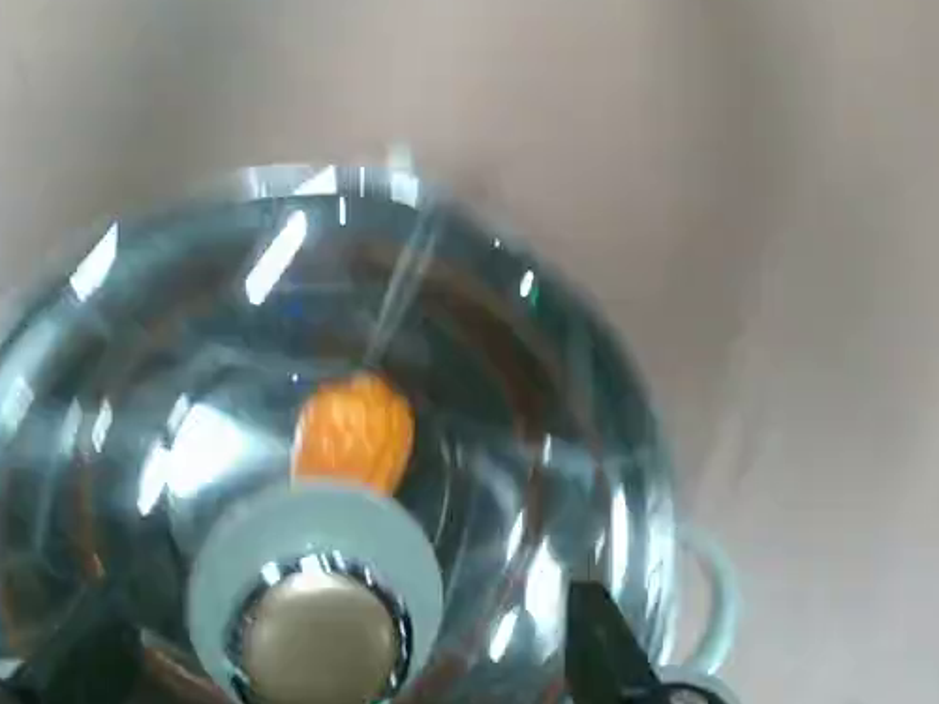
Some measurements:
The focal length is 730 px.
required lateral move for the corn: Left
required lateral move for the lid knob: Left
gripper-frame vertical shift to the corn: Up by 1 cm
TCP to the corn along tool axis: 12 cm
